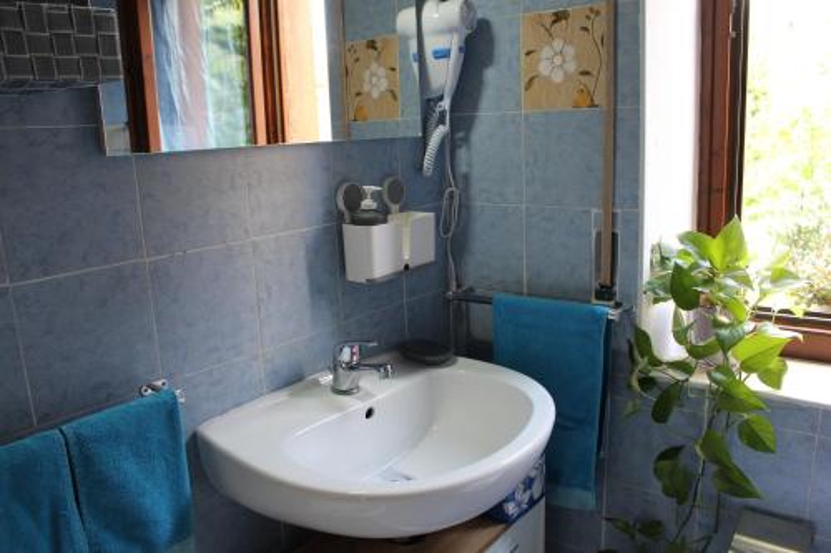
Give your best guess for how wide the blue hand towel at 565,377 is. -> Around 0.7 feet
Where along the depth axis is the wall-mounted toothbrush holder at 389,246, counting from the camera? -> Around 6.5 feet
